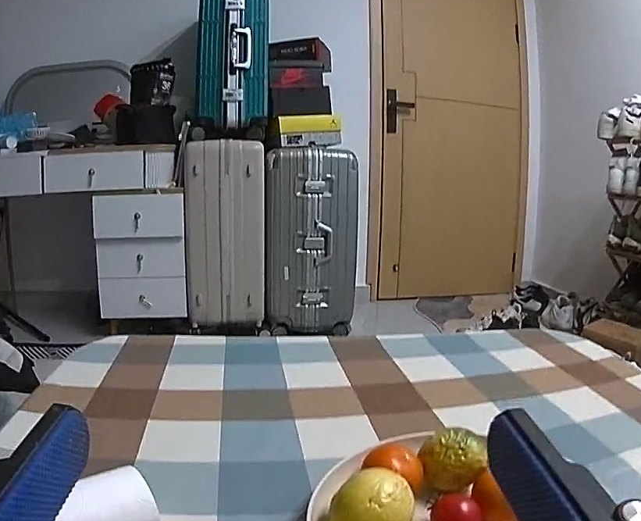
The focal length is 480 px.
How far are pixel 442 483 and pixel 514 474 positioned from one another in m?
0.286

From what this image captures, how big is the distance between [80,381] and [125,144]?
1842 mm

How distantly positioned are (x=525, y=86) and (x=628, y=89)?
2.541 feet

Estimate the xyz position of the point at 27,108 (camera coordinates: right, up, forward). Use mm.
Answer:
(-1636, 872, 2254)

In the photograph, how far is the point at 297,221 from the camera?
2050 mm

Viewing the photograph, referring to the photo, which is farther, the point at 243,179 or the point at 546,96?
the point at 546,96

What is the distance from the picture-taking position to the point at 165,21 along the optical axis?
2298 millimetres

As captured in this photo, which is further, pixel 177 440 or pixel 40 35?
pixel 40 35

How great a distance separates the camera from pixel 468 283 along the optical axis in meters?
2.941

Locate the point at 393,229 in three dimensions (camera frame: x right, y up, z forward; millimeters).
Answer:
(432, 184, 2805)

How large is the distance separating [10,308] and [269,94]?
1699 millimetres

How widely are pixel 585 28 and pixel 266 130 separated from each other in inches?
81.80

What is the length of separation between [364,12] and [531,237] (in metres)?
1.778

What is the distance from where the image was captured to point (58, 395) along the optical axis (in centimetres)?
49.2

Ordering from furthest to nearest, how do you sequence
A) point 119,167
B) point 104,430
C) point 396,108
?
1. point 396,108
2. point 119,167
3. point 104,430

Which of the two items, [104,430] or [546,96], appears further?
[546,96]

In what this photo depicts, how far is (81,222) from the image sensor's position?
230.7cm

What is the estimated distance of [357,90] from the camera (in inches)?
101.03

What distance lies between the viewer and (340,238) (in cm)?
208.9

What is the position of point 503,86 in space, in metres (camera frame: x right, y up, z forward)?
(1.171, 1.101, 2.761)

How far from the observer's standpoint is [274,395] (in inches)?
21.58

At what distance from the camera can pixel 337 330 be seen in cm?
217.2

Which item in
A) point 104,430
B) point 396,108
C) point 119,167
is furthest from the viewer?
point 396,108
